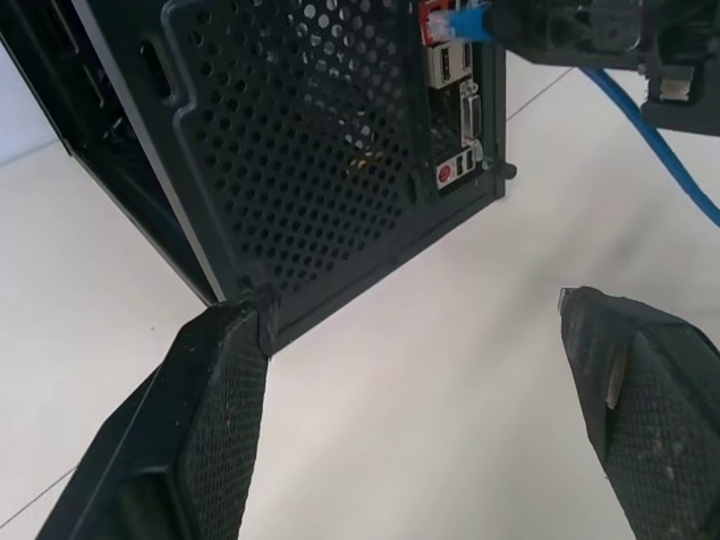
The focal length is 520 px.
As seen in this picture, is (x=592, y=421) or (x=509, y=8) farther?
(x=509, y=8)

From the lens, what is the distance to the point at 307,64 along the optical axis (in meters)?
0.21

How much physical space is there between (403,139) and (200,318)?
0.631 feet

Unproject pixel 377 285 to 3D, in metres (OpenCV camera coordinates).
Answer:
(0.010, 0.009, 0.289)

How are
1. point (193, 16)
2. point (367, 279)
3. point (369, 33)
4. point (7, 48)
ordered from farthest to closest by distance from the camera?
point (7, 48) → point (367, 279) → point (369, 33) → point (193, 16)

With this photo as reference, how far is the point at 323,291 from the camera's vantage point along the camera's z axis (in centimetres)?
26.9

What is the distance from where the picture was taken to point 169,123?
184 mm

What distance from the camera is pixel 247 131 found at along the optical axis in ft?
0.67

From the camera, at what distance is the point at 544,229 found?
0.978 ft

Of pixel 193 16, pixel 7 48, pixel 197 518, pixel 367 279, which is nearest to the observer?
pixel 197 518

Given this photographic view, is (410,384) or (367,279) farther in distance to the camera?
(367,279)

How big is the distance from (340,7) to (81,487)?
0.647 ft

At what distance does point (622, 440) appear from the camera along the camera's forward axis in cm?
7.7

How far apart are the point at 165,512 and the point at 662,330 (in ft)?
0.23

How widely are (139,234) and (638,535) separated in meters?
0.35

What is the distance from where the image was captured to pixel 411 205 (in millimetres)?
281

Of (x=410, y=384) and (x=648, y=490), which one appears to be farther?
(x=410, y=384)

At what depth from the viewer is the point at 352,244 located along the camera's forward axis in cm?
26.8

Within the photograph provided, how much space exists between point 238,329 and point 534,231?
249mm

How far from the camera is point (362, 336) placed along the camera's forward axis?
0.869 feet

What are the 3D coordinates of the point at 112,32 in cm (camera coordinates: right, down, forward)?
(-7.7, -7.4, 16.2)

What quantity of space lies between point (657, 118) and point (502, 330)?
0.12m

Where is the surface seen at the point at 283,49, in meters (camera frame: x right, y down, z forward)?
(-0.029, -0.085, 0.199)
